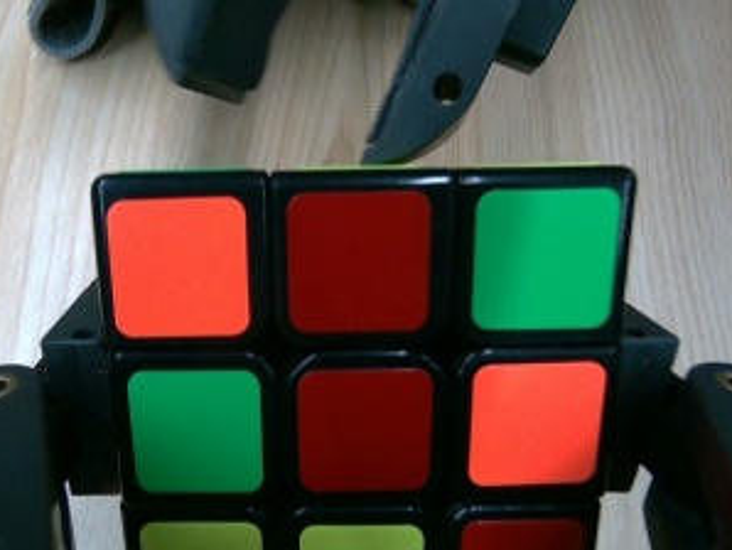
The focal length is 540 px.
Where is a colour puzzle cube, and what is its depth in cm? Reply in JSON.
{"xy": [362, 315], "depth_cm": 5.2}
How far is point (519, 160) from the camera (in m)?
0.145
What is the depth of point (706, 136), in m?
0.143
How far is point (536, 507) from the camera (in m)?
0.055
